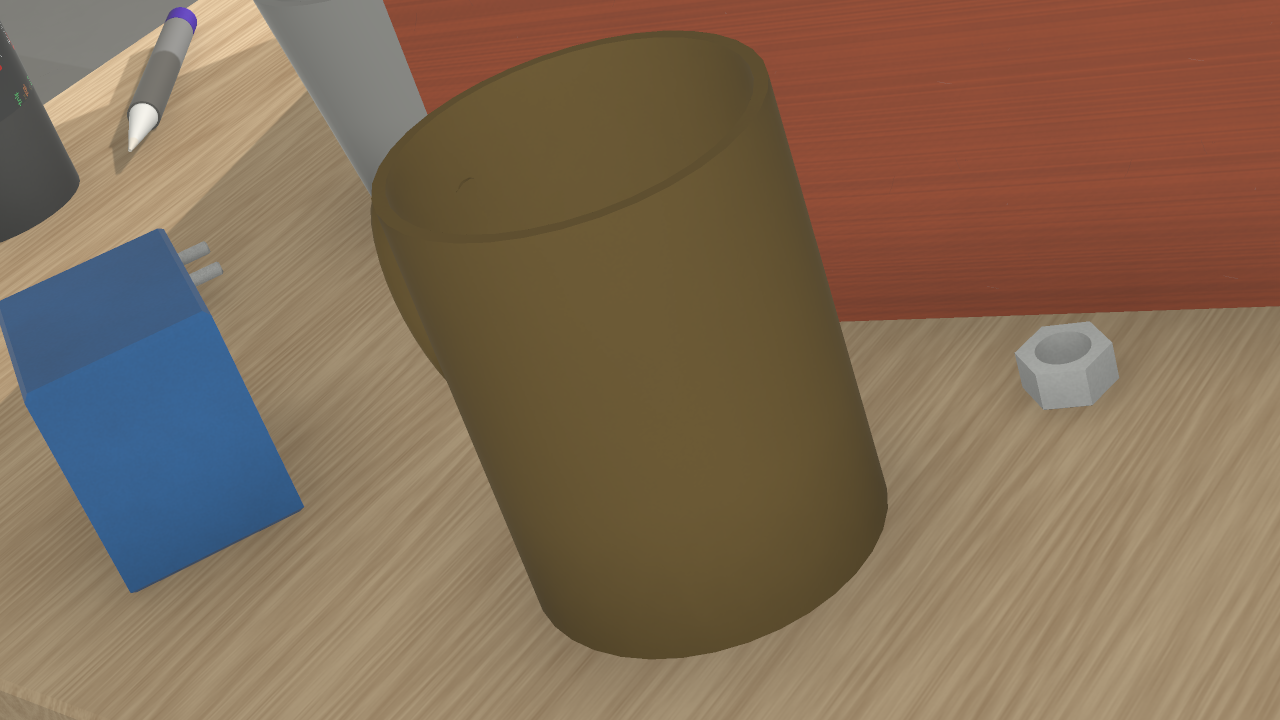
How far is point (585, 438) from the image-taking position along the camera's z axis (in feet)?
1.27

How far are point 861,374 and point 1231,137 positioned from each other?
0.10m

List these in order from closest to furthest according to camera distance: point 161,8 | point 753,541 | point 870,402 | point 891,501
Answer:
point 753,541, point 891,501, point 870,402, point 161,8

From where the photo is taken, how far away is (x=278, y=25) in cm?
59.0

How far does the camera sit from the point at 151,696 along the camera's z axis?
461 millimetres

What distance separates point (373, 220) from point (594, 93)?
61mm

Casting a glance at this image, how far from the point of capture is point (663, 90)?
430mm

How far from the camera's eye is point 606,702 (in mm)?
412

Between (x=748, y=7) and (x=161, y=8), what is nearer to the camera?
(x=748, y=7)

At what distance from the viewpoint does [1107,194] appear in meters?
0.46

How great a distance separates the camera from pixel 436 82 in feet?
1.67

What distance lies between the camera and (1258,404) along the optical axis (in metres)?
0.43

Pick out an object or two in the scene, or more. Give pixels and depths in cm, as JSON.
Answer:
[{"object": "nut", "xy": [1067, 365], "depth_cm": 44.5}, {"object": "marker", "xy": [160, 74], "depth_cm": 78.2}]

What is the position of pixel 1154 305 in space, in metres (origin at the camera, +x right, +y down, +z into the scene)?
(0.122, -0.013, 0.470)

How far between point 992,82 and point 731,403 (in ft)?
0.37

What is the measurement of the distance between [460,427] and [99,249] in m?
0.22

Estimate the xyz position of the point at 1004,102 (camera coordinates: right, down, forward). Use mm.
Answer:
(83, -59, 452)

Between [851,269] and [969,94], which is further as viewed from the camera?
[851,269]
